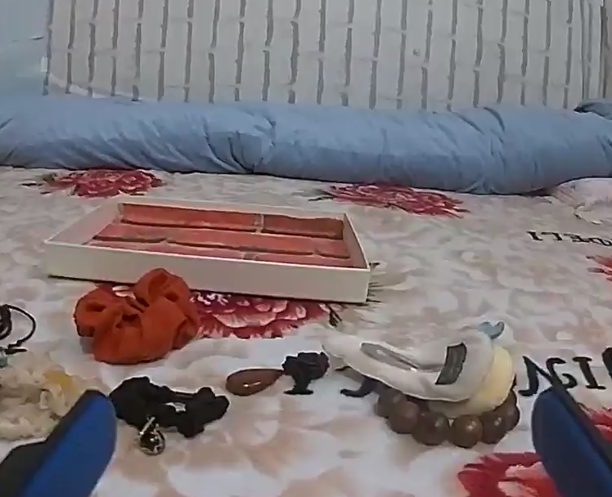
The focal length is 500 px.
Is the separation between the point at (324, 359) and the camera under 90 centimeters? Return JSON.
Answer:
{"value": true}
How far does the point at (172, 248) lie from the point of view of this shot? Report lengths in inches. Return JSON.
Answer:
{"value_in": 23.5}
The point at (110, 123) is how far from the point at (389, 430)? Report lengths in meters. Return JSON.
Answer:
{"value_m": 1.024}
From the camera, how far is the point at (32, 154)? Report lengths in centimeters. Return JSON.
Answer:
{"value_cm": 106.6}
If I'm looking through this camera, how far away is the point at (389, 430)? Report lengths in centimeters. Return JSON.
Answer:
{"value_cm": 29.1}
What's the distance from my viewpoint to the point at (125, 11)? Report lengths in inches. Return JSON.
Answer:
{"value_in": 54.7}
